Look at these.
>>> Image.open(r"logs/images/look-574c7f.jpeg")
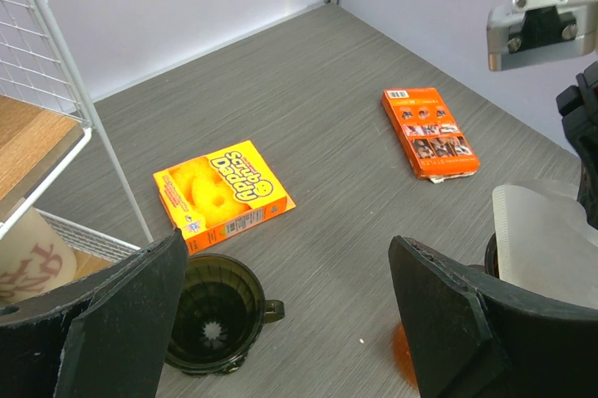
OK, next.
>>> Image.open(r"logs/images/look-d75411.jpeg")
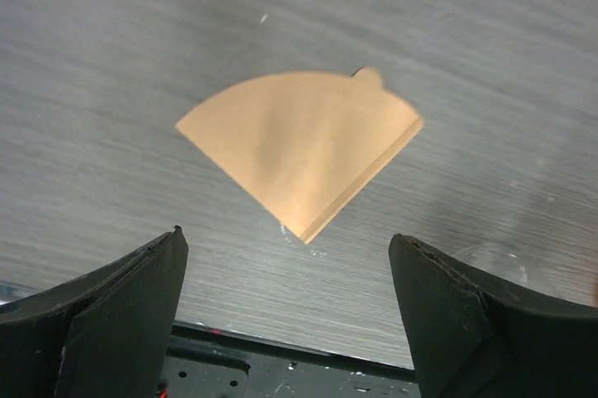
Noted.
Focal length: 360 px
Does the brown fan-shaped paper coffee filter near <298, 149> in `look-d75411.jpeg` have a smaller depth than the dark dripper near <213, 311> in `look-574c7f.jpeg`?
Yes.
